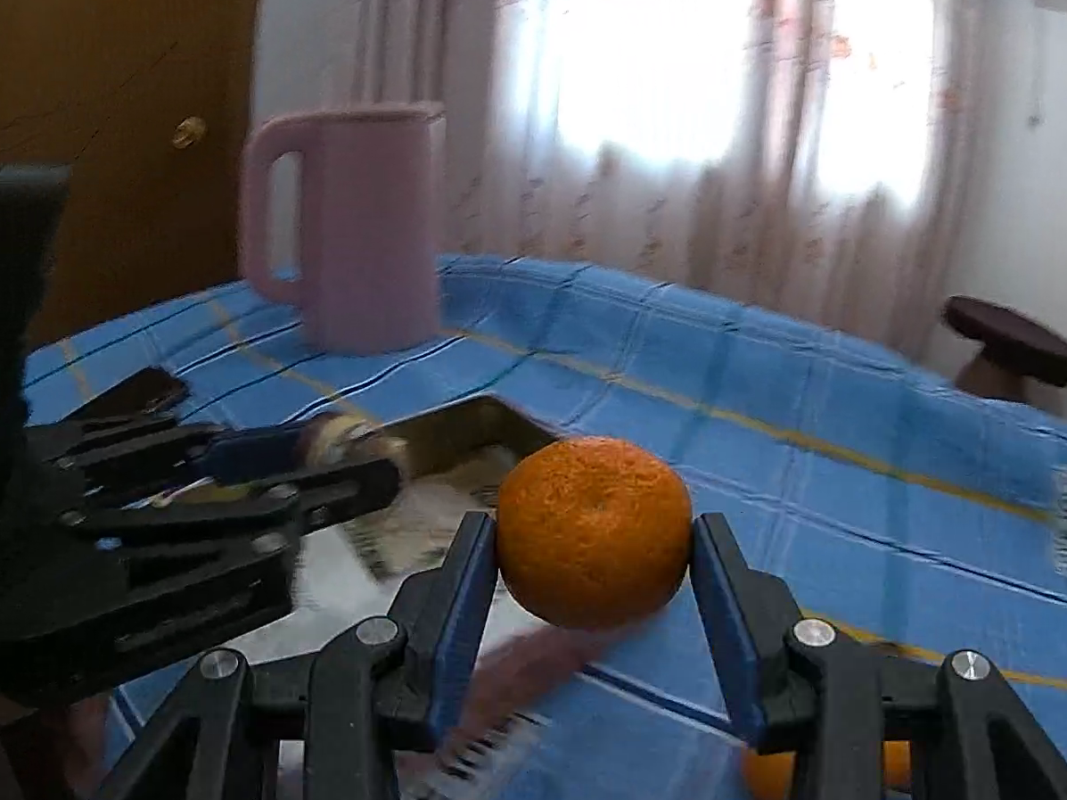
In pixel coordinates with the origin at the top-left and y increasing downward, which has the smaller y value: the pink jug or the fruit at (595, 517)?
the pink jug
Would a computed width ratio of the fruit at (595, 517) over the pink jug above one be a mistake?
yes
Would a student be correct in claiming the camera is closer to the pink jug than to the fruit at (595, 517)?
no
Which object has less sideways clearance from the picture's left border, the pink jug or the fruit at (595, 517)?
the pink jug
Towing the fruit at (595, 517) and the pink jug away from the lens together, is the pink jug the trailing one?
no
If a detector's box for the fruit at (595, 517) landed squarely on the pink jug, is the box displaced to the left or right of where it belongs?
left
